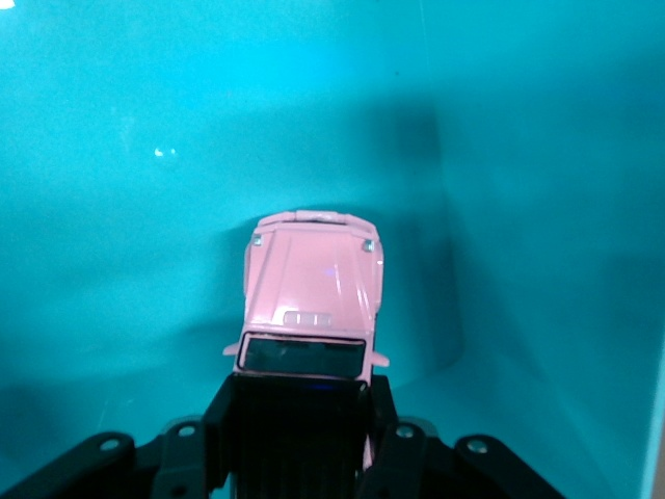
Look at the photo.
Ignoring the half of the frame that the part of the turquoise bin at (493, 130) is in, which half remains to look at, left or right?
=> left
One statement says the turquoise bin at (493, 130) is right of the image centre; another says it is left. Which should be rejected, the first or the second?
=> the second
